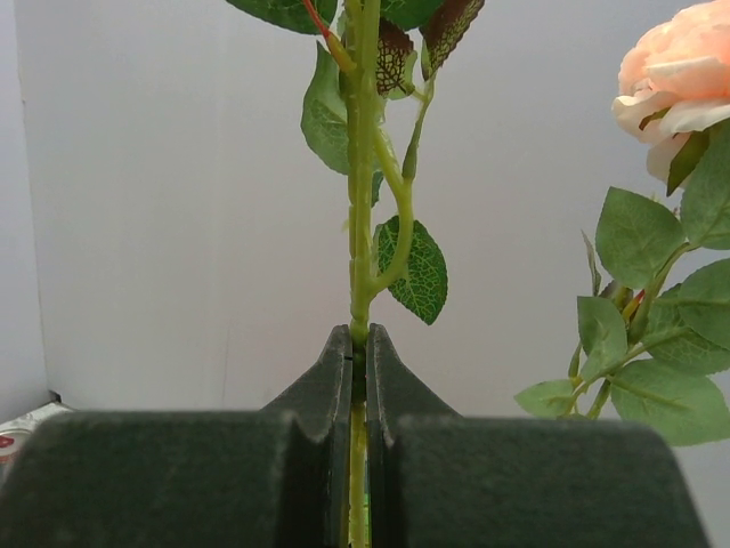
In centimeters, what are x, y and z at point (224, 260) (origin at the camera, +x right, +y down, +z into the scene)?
(-20.0, -2.6, 63.5)

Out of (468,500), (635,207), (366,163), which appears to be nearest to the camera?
(468,500)

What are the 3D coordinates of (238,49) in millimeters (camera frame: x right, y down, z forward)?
(-161, -292, 567)

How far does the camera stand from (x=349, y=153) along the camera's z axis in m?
0.120

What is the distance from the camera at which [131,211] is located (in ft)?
2.231

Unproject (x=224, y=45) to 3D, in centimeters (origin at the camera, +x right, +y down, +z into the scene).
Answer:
(-18.3, -30.2, 57.4)

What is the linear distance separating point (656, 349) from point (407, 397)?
0.129 m

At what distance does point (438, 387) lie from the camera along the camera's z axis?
0.550m

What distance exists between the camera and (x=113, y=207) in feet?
2.270

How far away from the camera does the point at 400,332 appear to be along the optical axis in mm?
556

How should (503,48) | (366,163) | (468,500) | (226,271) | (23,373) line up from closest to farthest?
1. (468,500)
2. (366,163)
3. (503,48)
4. (226,271)
5. (23,373)

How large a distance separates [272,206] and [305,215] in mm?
50

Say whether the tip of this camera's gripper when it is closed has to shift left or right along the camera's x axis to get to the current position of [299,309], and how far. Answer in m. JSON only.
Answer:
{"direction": "left", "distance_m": 0.087}

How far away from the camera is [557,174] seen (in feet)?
1.509

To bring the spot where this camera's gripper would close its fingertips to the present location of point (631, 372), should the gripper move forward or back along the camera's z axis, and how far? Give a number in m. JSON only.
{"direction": "forward", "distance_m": 0.021}

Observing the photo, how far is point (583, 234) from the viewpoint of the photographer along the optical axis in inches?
18.14

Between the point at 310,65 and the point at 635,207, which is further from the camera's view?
the point at 310,65

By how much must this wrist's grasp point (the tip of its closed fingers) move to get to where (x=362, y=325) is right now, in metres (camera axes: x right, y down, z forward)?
(0.000, -0.006, -0.019)

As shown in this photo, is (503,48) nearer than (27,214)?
Yes

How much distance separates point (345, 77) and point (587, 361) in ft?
0.504

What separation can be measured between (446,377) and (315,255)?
0.737 feet

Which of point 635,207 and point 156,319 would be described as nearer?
point 635,207

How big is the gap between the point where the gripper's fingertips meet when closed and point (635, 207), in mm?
122

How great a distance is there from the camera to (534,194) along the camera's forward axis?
472 millimetres

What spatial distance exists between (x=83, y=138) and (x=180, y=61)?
8.67 inches

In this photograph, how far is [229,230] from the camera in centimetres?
62.1

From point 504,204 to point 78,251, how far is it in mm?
679
